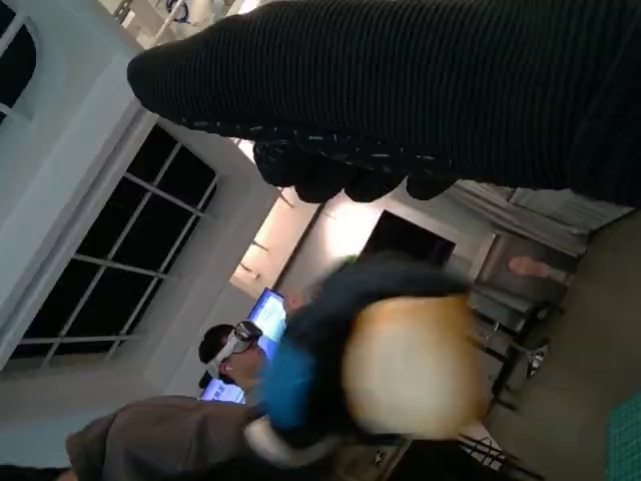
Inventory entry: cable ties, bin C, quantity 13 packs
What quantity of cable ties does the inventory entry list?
13 packs
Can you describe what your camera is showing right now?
A tilted view of a room shows a black ribbed hand at the top, a blurry blue, black and cream object in the middle, and someone wearing a headset near a bright screen and dark gridded windows.
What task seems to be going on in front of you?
A blurry blue, black and cream object seems to be being handled near a black ribbed hand.
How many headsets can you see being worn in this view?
Just one
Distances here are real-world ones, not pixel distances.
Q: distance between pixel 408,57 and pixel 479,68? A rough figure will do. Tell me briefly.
Straight-line distance, pixel 408,57 to pixel 479,68: 0.01 metres.
